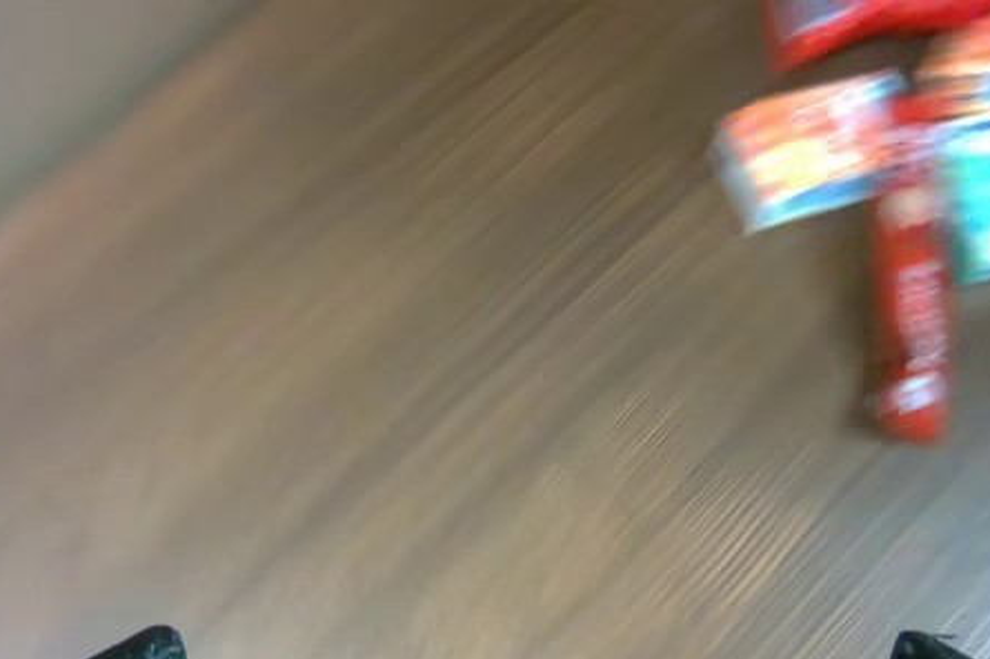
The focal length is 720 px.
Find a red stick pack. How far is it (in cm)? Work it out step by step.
Pixel: (911, 266)
Edges: (912, 439), (916, 101)
Size in pixels = sqrt((916 - 912)**2 + (439 - 101)**2) = 338 px
Physical size ~ 15.5 cm
Depth = focal length * physical size / size in pixels = 720 * 15.5 / 338 = 33.0 cm
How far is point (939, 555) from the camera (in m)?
0.297
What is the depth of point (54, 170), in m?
0.365
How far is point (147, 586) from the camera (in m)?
0.303
